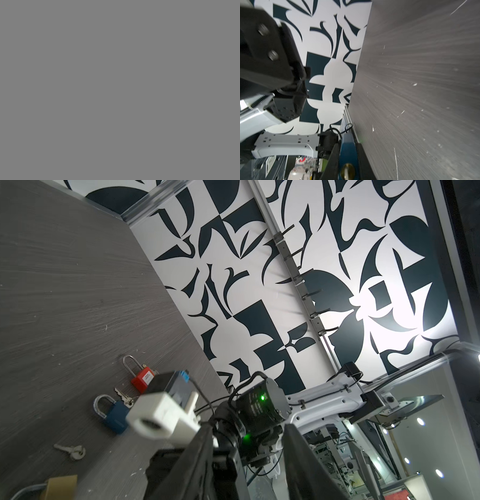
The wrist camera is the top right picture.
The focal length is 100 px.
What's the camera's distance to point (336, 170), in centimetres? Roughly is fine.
Point (336, 170) sits about 6 cm away.

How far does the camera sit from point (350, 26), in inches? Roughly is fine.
23 in from the camera.

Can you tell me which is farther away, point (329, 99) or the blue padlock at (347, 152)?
Point (329, 99) is more distant.

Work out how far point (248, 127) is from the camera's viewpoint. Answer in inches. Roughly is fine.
Close to 8 in.

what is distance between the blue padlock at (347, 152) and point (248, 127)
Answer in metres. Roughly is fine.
About 0.30 m apart.

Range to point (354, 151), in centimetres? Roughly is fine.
Close to 8 cm.

